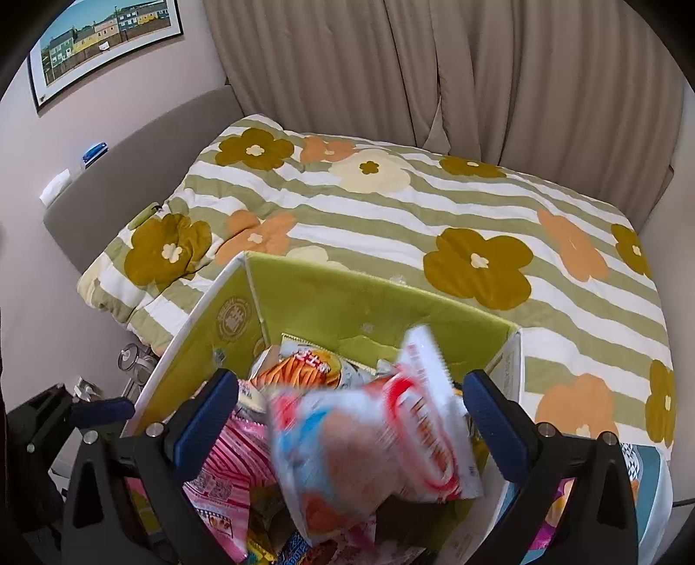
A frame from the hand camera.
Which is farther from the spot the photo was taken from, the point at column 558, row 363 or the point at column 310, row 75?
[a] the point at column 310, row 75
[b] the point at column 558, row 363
a
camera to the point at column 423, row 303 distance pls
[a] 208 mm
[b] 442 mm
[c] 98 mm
a
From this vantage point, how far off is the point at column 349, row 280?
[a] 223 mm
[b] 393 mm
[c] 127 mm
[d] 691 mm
a
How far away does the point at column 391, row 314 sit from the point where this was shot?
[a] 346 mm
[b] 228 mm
b
